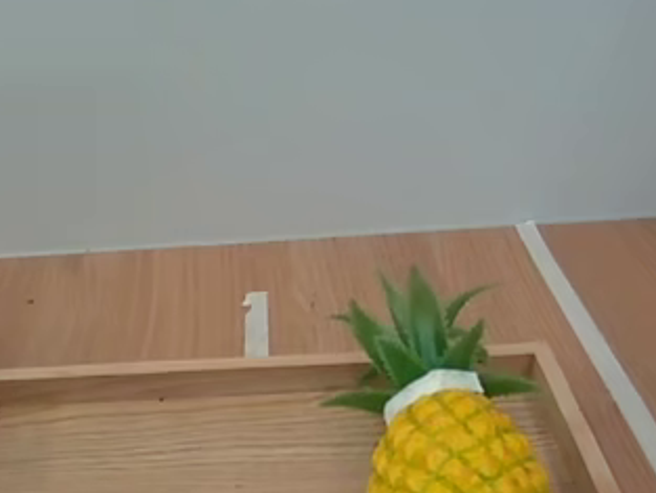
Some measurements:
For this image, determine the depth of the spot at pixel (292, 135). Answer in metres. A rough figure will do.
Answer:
0.47 m.
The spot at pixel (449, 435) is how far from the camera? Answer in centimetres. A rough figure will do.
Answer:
25 cm.
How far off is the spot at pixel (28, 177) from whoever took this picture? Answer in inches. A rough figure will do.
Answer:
18 in.
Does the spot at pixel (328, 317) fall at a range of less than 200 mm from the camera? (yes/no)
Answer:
No.
